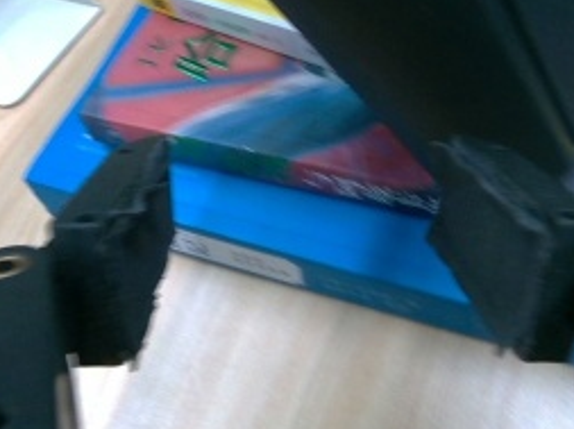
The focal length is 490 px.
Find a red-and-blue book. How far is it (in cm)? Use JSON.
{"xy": [266, 121], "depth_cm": 16.9}
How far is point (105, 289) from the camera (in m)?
0.07
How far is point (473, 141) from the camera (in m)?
0.10
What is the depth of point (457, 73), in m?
0.11
